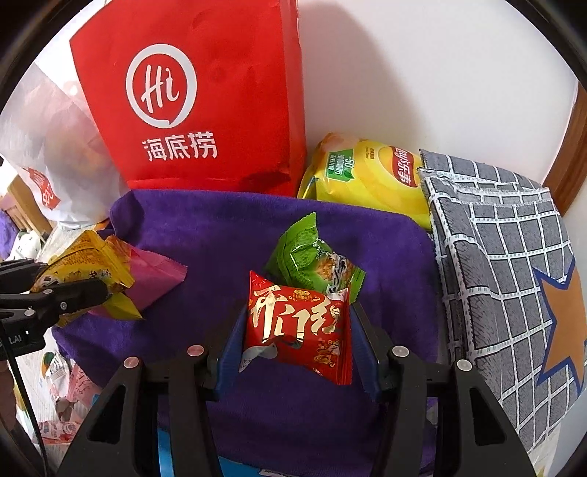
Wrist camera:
Q1. Camera distance of the purple towel at 228,235?
A1. 8.6 in

Q2. How far away does pixel 336,164 sit from the point where this was shot?
A2. 8.3 in

Q3. Tell me the distance from the viewpoint to the red snack packet at 299,327.
A3. 3.8 in

Q4. Distance of pixel 109,315 from the lens?
A4. 5.2 in

